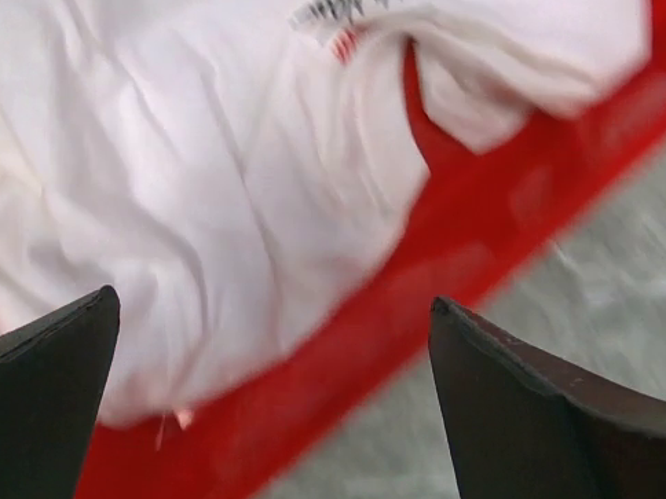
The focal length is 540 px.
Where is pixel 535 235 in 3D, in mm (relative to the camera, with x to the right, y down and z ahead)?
(85, -6, 232)

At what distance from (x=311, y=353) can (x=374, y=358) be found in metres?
0.040

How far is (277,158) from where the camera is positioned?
262 mm

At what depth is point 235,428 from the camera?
0.251 metres

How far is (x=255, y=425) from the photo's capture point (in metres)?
0.244

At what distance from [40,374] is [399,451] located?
250 millimetres

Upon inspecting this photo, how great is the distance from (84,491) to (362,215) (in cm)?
17.6

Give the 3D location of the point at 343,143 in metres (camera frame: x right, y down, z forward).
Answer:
(0.005, -0.052, 0.267)

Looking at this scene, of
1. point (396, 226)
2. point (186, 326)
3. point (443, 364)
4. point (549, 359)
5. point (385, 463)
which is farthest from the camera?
point (385, 463)

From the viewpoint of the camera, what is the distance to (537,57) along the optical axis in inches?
10.00

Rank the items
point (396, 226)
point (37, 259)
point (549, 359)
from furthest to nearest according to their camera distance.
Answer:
point (396, 226) → point (37, 259) → point (549, 359)

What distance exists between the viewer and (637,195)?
0.324 m

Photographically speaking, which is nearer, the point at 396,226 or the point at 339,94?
the point at 339,94

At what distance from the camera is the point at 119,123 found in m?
0.235

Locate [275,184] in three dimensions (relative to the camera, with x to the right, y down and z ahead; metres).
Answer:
(-0.028, -0.032, 0.263)

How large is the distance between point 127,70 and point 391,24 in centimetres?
12.1

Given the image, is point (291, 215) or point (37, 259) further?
point (291, 215)

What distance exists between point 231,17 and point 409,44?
87 mm

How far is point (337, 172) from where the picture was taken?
0.269 m

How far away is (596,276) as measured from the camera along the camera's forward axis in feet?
1.066

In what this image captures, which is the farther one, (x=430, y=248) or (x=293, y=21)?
(x=430, y=248)

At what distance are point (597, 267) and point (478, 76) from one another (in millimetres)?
141

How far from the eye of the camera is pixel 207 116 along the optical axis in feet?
0.821
